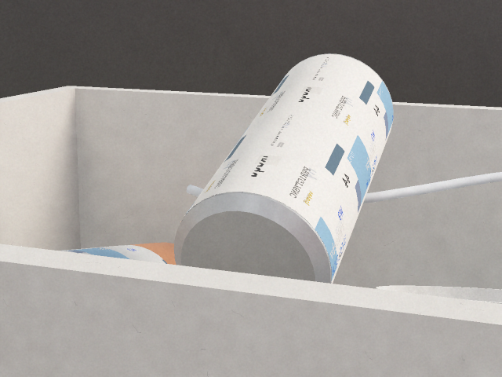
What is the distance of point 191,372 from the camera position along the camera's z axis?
0.548ft

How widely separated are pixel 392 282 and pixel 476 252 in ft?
0.15

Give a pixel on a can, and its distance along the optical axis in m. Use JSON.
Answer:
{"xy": [293, 177], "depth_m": 0.276}

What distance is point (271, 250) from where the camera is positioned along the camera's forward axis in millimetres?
266

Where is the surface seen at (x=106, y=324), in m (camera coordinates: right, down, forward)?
(-0.029, 0.027, 0.171)

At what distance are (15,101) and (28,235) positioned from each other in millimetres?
73

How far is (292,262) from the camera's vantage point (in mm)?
266

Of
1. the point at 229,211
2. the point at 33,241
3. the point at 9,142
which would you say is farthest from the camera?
the point at 33,241

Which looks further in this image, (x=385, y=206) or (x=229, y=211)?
(x=385, y=206)

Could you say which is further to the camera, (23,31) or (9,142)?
(23,31)

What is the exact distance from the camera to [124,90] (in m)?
0.48

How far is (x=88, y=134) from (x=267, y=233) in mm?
256

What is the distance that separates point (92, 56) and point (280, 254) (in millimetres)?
710

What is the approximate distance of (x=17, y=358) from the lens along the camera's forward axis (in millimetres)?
180

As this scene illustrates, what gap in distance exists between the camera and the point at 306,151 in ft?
0.95

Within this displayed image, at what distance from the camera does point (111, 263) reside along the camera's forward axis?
0.18 meters

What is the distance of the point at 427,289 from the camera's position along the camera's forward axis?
1.204 feet

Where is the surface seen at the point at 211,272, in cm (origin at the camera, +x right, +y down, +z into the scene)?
(-0.8, 1.7, 17.1)
